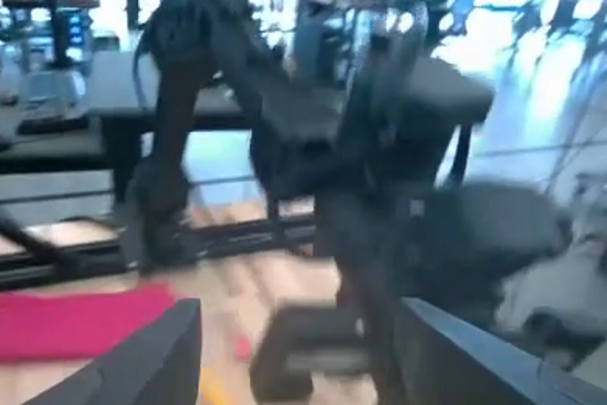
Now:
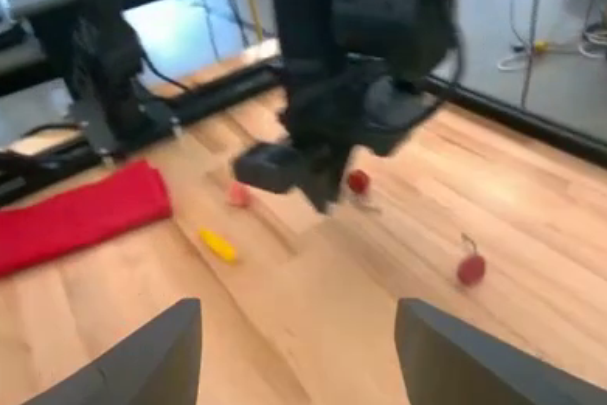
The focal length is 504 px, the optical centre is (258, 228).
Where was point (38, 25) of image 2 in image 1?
[106, 124]
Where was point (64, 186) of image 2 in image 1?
[87, 287]
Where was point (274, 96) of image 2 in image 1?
[294, 254]
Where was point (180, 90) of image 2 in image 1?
[213, 221]
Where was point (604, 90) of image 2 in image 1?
[589, 300]
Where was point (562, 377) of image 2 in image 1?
on the gripper
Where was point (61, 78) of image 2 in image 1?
[109, 171]
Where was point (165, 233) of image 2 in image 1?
hidden
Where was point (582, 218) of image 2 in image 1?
out of view
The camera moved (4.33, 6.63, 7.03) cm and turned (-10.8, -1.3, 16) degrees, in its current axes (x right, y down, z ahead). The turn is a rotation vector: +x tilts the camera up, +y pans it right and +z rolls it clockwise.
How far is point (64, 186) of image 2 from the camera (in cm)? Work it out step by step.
Same point in image 1: (87, 287)
Lens distortion: small
With the camera's turn undone = (87, 287) rotated by (10.8, 1.3, -16) degrees = (111, 235)
Disparity in y = 235 − 186 = 49 px
Pixels from centre = 235 − 228 = 7 px
Depth = (focal length × move down − pixels from centre × move ahead) ÷ disparity = (504 × 6.63 − 7 × 7.03) ÷ 49 = (3341.52 − 49.21) ÷ 49 = 3292.31 ÷ 49 = 67.2 cm
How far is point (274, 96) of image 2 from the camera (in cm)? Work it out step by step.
Same point in image 1: (294, 254)
Lens distortion: small
With the camera's turn undone = (294, 254) rotated by (10.8, 1.3, -16) degrees = (298, 147)
Disparity in y = 147 − 96 = 51 px
Pixels from centre = 147 − 228 = -81 px
Depth = (focal length × move down − pixels from centre × move ahead) ÷ disparity = (504 × 6.63 − (-81) × 7.03) ÷ 51 = (3341.52 − (-569.43)) ÷ 51 = 3910.95 ÷ 51 = 76.7 cm
